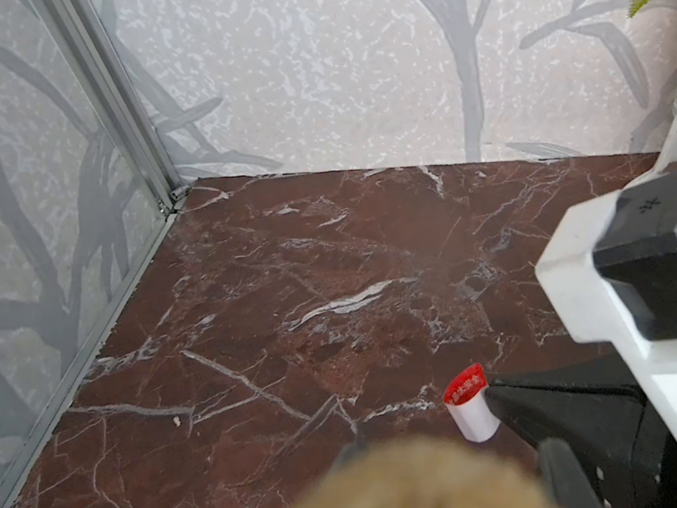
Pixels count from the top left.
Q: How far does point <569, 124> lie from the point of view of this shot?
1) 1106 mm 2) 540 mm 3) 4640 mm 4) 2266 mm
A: 2) 540 mm
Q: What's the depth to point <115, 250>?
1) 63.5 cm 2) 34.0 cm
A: 1) 63.5 cm
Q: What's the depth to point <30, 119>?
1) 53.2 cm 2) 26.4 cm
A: 1) 53.2 cm
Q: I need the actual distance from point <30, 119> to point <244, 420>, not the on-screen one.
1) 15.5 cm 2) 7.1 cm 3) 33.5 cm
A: 3) 33.5 cm
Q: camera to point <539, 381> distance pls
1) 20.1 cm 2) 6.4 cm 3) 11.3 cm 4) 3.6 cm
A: 1) 20.1 cm
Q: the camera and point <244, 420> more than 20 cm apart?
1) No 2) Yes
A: 2) Yes
